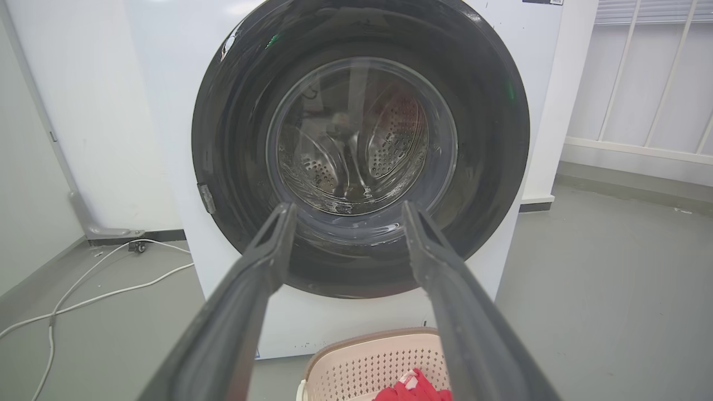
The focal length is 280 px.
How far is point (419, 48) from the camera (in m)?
0.358
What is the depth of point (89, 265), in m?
0.994
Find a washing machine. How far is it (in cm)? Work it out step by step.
Pixel: (342, 107)
Edge pixels: (171, 179), (522, 179)
Size in pixels = 522 - 171 = 351 px
Real size ≈ 55.1 cm
Distance from the camera = focal length · real size / size in pixels = 280 · 55.1 / 351 = 44.0 cm
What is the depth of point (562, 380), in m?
0.580
